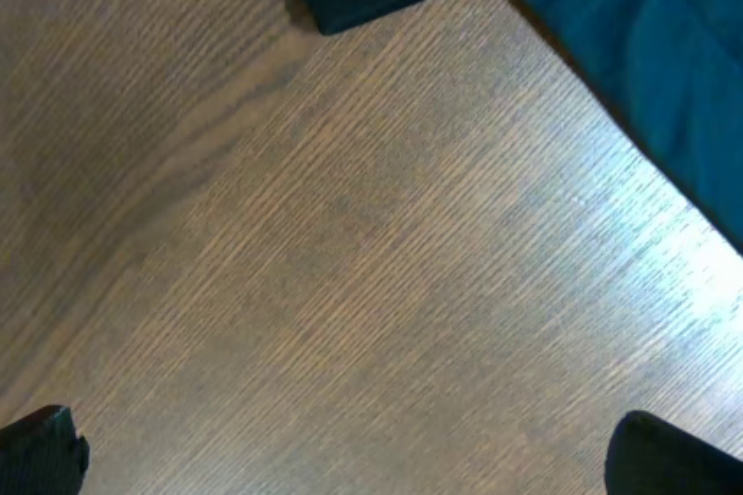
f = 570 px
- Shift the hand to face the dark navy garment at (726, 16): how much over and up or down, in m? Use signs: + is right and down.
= (0.143, -0.055)
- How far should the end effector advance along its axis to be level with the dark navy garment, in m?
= 0.156
